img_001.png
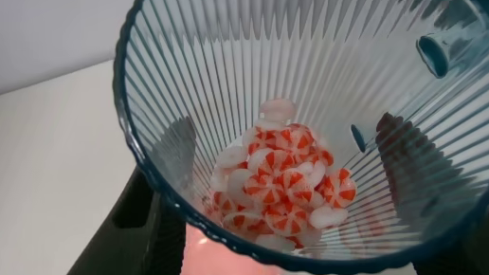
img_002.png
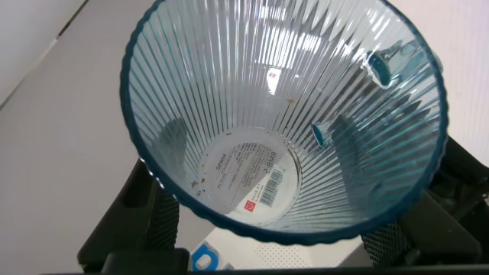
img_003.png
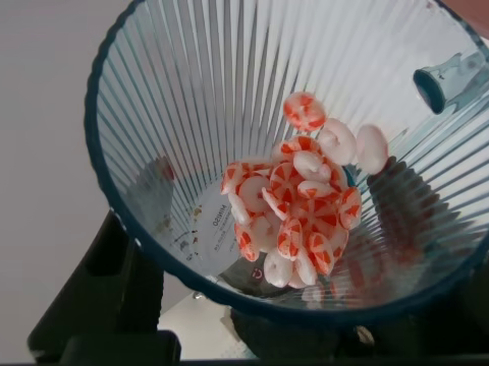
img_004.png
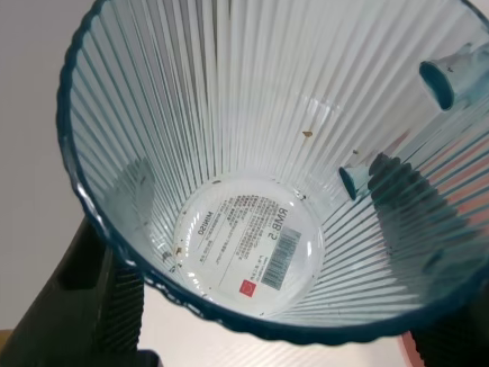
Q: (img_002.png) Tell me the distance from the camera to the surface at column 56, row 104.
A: 48 cm
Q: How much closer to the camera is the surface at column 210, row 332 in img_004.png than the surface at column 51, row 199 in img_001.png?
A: 8 cm
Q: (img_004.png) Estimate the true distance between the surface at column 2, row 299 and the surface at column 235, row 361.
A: 22 cm
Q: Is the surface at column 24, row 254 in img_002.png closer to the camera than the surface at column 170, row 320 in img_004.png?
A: no
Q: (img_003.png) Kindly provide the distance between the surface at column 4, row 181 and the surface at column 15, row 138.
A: 6 cm
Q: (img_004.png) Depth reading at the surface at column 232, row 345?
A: 30 cm
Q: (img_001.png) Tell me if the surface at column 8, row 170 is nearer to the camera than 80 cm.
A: yes
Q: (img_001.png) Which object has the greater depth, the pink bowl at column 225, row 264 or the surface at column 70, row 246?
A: the surface at column 70, row 246
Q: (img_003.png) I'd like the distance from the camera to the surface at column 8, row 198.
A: 40 cm
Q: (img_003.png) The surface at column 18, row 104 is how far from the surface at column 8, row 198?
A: 12 cm
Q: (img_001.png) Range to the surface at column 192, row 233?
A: 32 cm
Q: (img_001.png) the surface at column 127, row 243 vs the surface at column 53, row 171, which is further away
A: the surface at column 53, row 171
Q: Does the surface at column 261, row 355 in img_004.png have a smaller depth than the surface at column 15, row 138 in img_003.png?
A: yes
